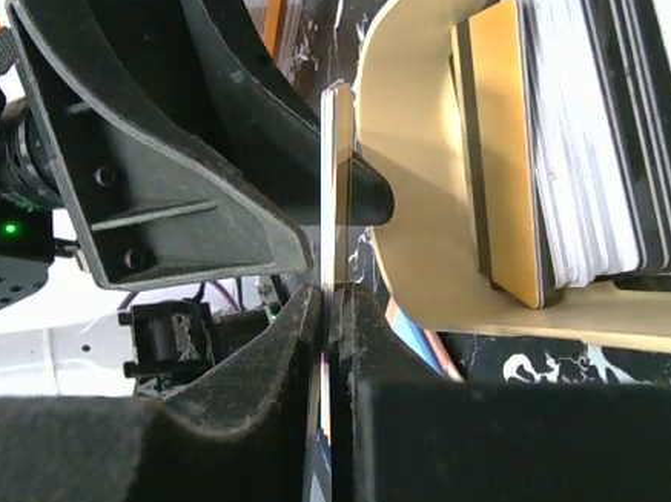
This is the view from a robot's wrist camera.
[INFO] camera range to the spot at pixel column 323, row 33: 14.8 inches
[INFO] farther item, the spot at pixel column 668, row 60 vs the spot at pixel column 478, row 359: The spot at pixel column 478, row 359
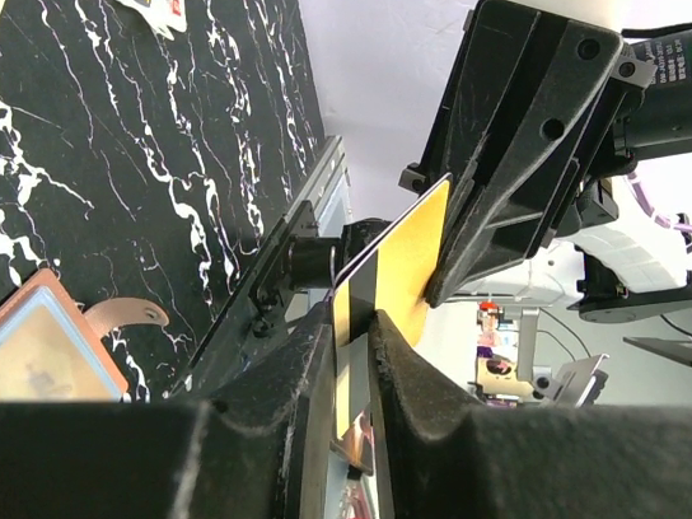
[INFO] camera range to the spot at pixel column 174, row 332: 15.5 inches
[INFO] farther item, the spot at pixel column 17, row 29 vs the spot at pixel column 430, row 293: The spot at pixel column 17, row 29
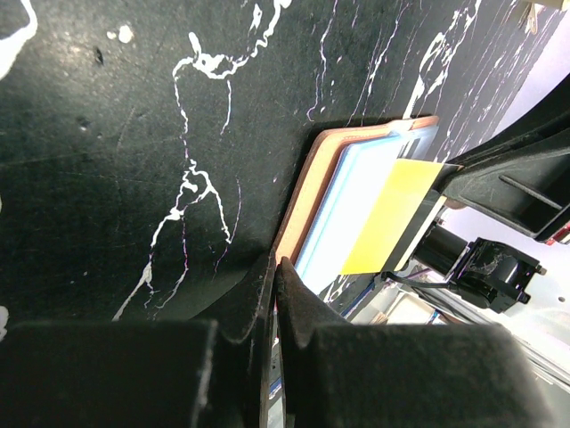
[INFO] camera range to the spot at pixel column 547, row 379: 26.0 inches
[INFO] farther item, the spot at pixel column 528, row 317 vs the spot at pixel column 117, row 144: The spot at pixel column 528, row 317
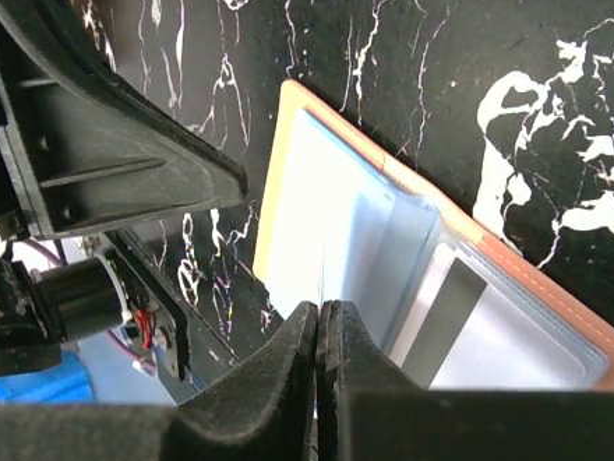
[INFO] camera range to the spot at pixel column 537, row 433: 1.2 inches
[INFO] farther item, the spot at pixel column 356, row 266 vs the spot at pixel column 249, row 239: The spot at pixel column 249, row 239
